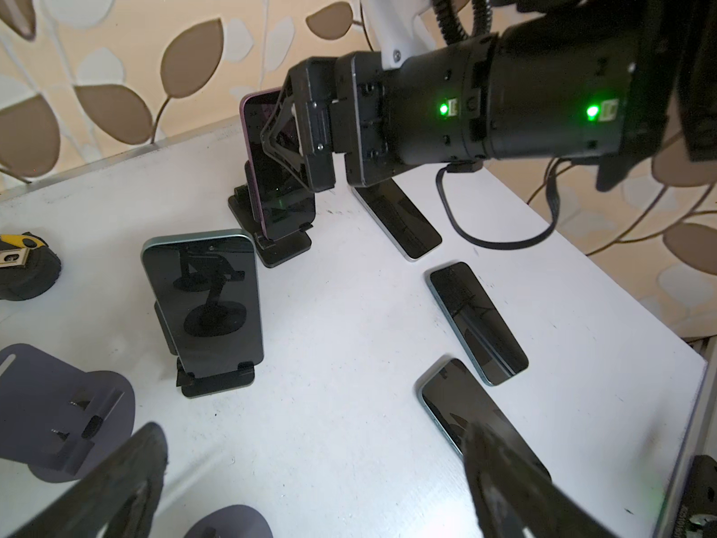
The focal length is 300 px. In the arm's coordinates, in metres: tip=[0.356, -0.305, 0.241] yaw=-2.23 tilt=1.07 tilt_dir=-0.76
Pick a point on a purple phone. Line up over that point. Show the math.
Purple phone: at (282, 200)
Spot straight below the gripper: (269, 469)
Error right in the picture: about -0.009 m (measured parallel to the ground, though from here the point appears right of the landing spot)
Error up in the picture: about 0.236 m
Picture right, in the arm's axes = (cos(yaw), sin(yaw)) = (cos(-2.23), sin(-2.23)) = (-0.612, -0.790)
Picture up, in the arm's axes = (-sin(yaw), cos(yaw)) = (0.790, -0.612)
Move = error right * picture right + error up * picture up = -0.009 * (-0.612, -0.790) + 0.236 * (0.790, -0.612) = (0.192, -0.137) m
Target = tip + move = (0.356, -0.305) + (0.192, -0.137) = (0.548, -0.442) m
Distance to move = sqrt(0.192^2 + (-0.137)^2) = 0.236 m
Lined up before moving (within 0.02 m)? 0.236 >= 0.02, so no
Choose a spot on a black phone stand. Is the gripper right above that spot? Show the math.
Black phone stand: at (274, 251)
Spot straight below the gripper: (269, 469)
Error right in the picture: about -0.012 m
Error up in the picture: about 0.218 m
Picture right, in the arm's axes = (cos(yaw), sin(yaw)) = (cos(-2.23), sin(-2.23)) = (-0.612, -0.790)
Picture up, in the arm's axes = (-sin(yaw), cos(yaw)) = (0.790, -0.612)
Move = error right * picture right + error up * picture up = -0.012 * (-0.612, -0.790) + 0.218 * (0.790, -0.612) = (0.180, -0.124) m
Target = tip + move = (0.356, -0.305) + (0.180, -0.124) = (0.536, -0.429) m
Distance to move = sqrt(0.180^2 + (-0.124)^2) = 0.219 m
Lined up (within 0.02 m)? 0.219 >= 0.02, so no
